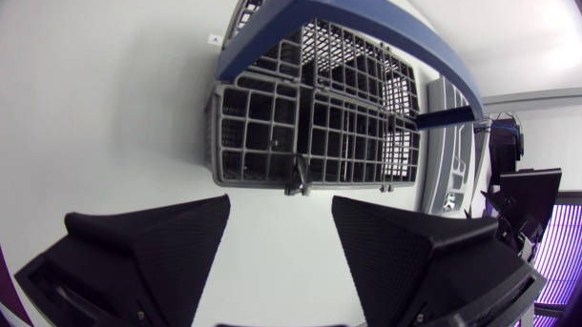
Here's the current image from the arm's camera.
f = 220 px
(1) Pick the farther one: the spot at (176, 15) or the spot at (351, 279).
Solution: The spot at (351, 279).
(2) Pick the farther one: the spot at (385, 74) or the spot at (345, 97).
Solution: The spot at (385, 74).
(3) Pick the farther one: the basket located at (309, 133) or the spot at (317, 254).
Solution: The spot at (317, 254).
